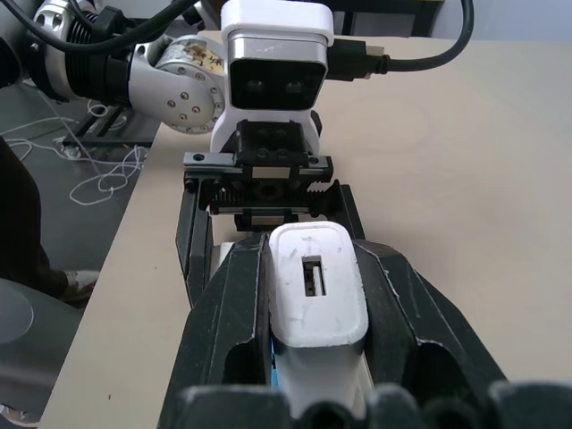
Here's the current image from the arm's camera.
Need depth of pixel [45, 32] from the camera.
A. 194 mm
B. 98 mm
A
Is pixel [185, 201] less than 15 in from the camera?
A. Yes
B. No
A
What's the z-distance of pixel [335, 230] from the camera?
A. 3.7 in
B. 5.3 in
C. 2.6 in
A
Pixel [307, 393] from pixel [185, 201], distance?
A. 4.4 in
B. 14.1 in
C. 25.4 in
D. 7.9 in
A
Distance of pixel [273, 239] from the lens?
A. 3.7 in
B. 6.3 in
A
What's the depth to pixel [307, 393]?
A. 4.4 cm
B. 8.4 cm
B
